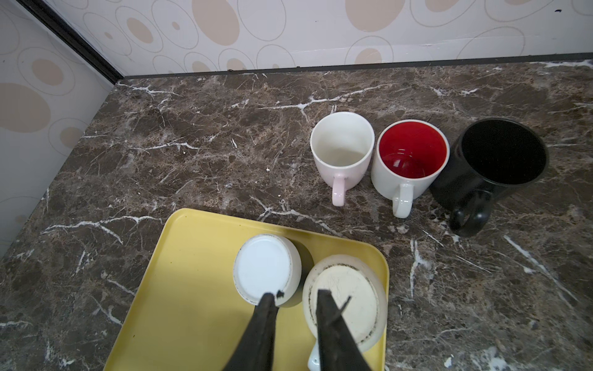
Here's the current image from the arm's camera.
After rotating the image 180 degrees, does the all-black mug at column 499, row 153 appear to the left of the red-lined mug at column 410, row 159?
yes
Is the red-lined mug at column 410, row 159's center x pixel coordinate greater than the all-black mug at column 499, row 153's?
no
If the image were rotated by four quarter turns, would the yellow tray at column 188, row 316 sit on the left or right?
left
